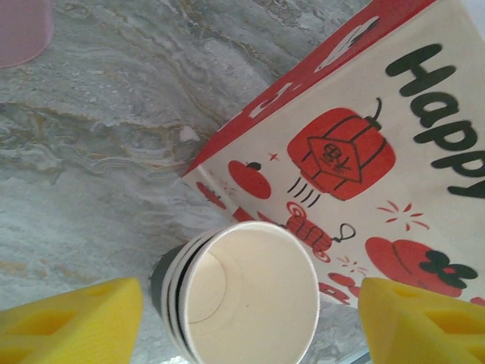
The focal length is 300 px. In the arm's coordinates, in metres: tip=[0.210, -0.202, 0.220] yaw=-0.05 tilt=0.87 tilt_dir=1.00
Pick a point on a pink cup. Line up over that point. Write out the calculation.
Pink cup: pixel (26, 19)
Where the gripper would land: (180, 283)
Offset right in the image ~ -0.115 m
Offset up in the image ~ 0.220 m
Image right, in the arm's axes = (cos(yaw), sin(yaw)) = (cos(-0.05), sin(-0.05)) = (0.999, -0.050)
Image up, in the arm's axes = (-sin(yaw), cos(yaw)) = (0.050, 0.999)
Move = offset right * image right + offset up * image up = -0.115 * (0.999, -0.050) + 0.220 * (0.050, 0.999) = (-0.104, 0.226) m
Goal = tip + move = (0.210, -0.202) + (-0.104, 0.226) = (0.106, 0.024) m
Distance to move = sqrt((-0.104)**2 + 0.226**2) = 0.249 m
Lined up before moving (within 0.02 m)? 0.249 >= 0.02, so no
